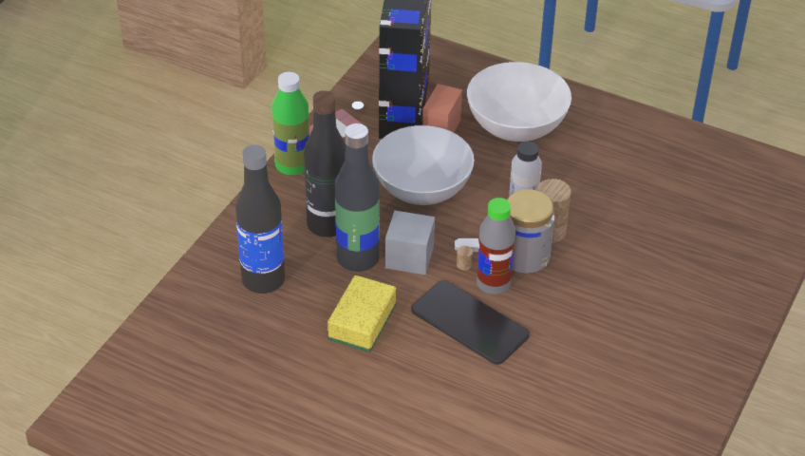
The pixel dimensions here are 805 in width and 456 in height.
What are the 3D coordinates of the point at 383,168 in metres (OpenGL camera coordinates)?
(-0.029, 0.087, -2.264)

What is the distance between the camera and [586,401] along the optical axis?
6.516 feet

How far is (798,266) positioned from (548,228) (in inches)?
14.52

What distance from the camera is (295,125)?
2.23 m

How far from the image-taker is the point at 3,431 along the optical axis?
3045 millimetres

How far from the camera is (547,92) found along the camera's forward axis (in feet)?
7.84

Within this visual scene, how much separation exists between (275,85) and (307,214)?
1.68 meters

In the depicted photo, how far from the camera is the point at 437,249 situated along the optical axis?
2.18m

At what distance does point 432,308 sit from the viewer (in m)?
2.09

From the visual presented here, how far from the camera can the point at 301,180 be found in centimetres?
228.1

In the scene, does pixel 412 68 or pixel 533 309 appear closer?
pixel 533 309

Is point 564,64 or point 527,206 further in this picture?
point 564,64

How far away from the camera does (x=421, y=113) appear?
2340 mm

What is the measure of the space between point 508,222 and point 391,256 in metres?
0.18

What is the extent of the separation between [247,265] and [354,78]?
0.49 m

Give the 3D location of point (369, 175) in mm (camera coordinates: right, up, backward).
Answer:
(-43, 70, -2048)

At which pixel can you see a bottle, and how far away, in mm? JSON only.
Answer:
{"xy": [357, 204], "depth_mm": 2060}

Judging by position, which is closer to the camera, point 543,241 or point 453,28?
point 543,241
